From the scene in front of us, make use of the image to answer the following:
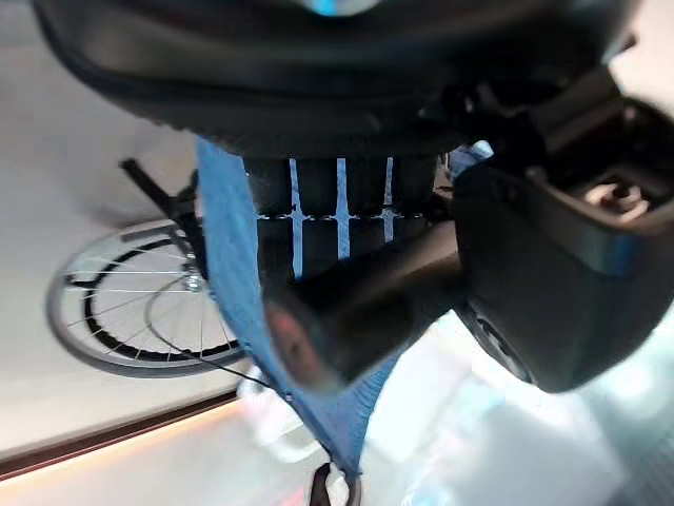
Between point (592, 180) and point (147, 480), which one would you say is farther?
point (147, 480)

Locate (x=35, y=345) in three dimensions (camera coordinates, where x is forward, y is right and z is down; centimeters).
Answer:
(79.3, -79.7, 21.0)

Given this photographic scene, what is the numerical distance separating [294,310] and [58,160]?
838 mm

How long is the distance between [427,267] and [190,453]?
63.85 inches

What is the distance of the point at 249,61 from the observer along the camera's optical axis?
1.91 inches

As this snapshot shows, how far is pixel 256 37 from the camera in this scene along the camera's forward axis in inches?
1.79

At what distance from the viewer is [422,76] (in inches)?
1.98

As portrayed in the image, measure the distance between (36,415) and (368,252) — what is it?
126.2cm

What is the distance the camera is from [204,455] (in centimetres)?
135.3

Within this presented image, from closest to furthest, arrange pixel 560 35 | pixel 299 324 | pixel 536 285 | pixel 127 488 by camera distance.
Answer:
pixel 560 35, pixel 536 285, pixel 299 324, pixel 127 488

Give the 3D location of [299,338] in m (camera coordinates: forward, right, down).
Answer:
(0.100, -0.016, 0.024)

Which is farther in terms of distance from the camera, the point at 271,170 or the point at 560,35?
the point at 271,170

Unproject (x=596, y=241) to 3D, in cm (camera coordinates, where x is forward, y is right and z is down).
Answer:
(5.2, 4.0, -0.3)

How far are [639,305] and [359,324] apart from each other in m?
0.065

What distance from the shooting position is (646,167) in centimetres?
5.6

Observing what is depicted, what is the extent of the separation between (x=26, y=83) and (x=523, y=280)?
33.69 inches

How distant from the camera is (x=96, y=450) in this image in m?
1.147

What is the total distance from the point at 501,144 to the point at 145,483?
1.571m

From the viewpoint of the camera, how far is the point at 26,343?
2.536 ft

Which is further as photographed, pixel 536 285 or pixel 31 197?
pixel 31 197

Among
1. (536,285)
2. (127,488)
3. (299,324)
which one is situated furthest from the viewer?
(127,488)

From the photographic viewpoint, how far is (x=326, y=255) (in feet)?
0.350

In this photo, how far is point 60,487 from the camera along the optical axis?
3.275 feet
